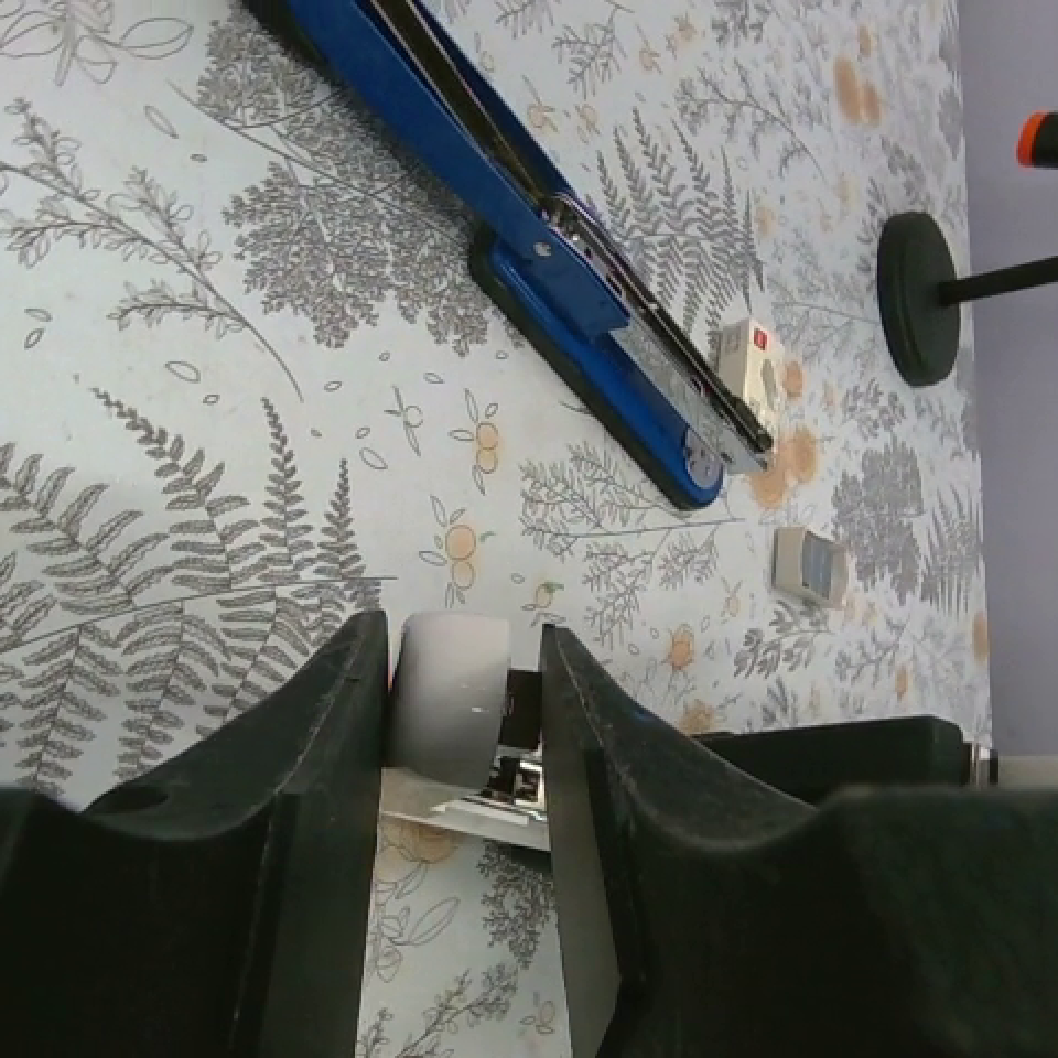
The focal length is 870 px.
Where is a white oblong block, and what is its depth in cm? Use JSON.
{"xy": [452, 666], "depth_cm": 12.9}
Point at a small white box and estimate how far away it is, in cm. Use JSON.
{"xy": [746, 351], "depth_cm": 37.3}
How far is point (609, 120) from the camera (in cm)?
33.5
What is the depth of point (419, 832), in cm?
25.2
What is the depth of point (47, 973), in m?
0.035
